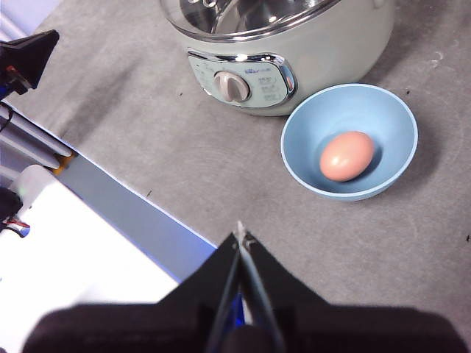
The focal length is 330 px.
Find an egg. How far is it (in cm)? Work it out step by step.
Pixel: (347, 154)
Endpoints: (326, 177), (367, 135)
Span in the image = √((367 - 326)² + (177 - 135)²) = 59 px
Physical span ≈ 5.7 cm
Distance = focal length × physical span / span in the image = 330 × 5.7 / 59 = 31.9 cm
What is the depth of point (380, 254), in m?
0.309
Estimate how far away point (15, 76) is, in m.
0.412
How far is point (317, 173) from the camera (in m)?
0.352
